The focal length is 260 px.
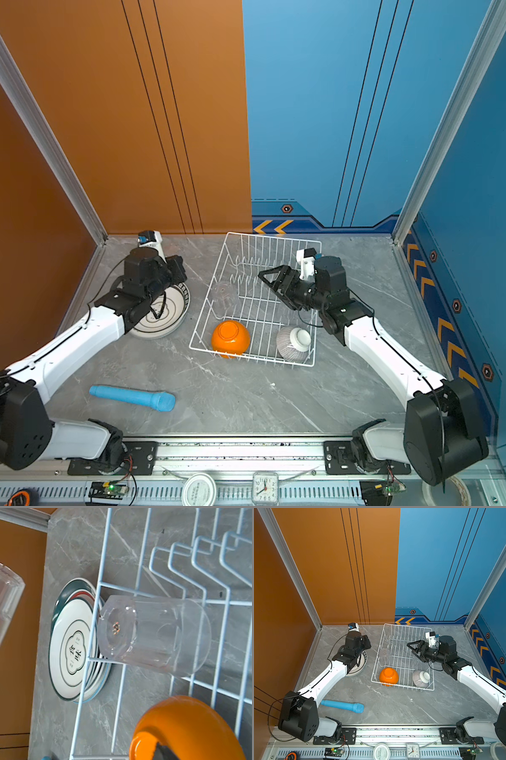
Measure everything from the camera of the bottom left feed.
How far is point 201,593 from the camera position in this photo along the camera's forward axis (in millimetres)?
347

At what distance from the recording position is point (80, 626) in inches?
19.33

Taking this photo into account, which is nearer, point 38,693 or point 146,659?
point 146,659

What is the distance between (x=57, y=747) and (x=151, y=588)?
391mm

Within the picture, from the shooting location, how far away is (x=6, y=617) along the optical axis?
31.6 centimetres

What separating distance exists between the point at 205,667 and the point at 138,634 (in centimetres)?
10.7

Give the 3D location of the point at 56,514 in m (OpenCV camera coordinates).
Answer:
(-0.198, -0.322, 0.704)

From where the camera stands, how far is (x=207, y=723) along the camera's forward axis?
0.909 feet

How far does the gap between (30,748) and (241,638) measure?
600 millimetres

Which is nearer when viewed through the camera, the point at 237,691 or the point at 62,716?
the point at 237,691

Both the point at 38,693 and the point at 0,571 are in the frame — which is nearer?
the point at 0,571

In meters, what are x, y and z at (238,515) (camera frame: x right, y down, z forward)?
(0.117, -0.123, 0.321)

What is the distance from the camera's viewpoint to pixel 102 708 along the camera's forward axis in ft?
1.538

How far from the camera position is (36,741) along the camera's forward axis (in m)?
0.663

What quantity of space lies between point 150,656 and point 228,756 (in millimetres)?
98

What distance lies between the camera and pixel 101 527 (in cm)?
52.0

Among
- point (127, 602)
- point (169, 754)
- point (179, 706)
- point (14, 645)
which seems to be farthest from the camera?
point (14, 645)

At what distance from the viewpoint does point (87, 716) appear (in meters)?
0.502

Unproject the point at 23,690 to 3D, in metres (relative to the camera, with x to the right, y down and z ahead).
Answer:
(-0.310, 0.161, 0.750)

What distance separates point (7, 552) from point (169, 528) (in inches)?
21.03

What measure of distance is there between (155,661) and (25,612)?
583mm

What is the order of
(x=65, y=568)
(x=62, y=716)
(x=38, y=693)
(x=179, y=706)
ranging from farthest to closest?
(x=38, y=693)
(x=65, y=568)
(x=62, y=716)
(x=179, y=706)

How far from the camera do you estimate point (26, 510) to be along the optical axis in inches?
28.88
